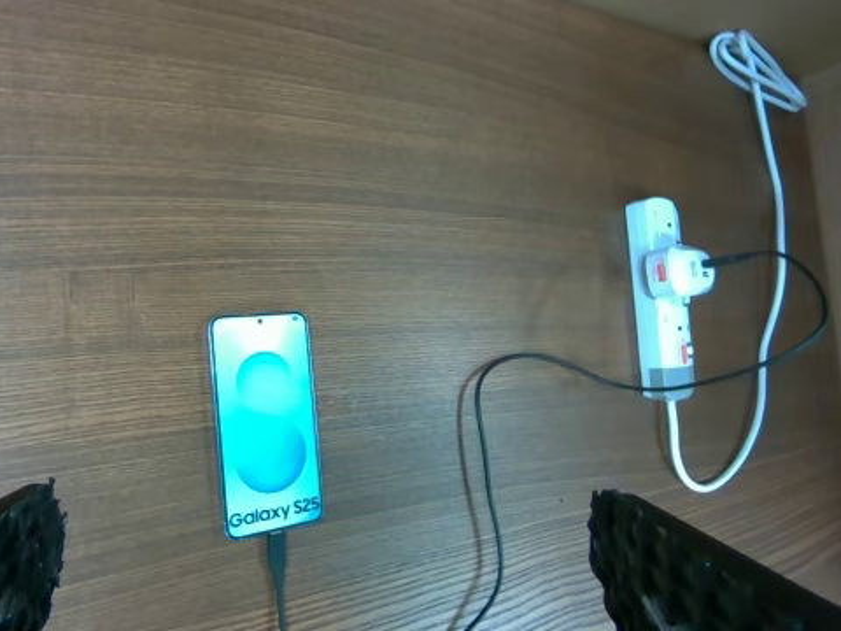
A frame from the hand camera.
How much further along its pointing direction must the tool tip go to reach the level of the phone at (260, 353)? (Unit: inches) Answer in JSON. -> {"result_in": 10.4}
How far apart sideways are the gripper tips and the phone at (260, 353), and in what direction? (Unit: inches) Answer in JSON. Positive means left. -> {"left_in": 2.1}
